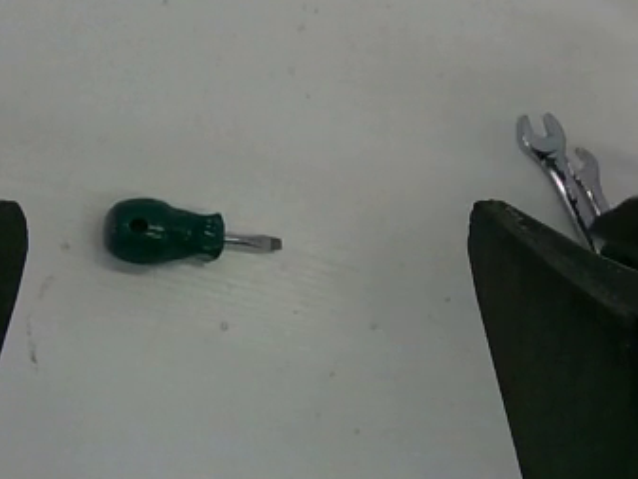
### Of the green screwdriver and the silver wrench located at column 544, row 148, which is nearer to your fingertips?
the green screwdriver

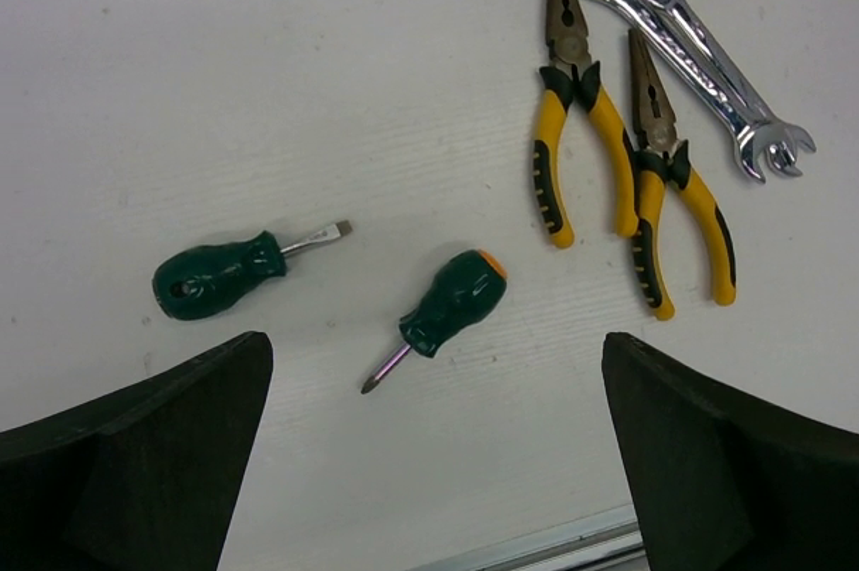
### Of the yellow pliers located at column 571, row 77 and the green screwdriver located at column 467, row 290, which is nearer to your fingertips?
the green screwdriver

